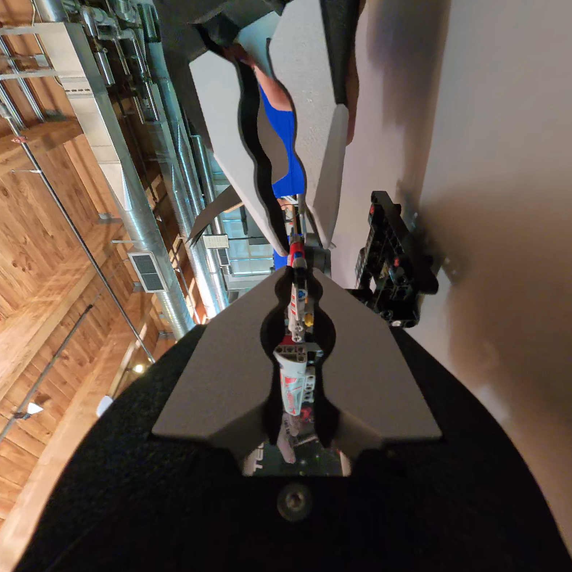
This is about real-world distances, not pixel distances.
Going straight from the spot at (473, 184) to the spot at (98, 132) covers 160in.
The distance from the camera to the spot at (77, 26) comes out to 114in.
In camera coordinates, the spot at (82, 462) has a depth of 2in.
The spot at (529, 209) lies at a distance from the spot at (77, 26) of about 164in.
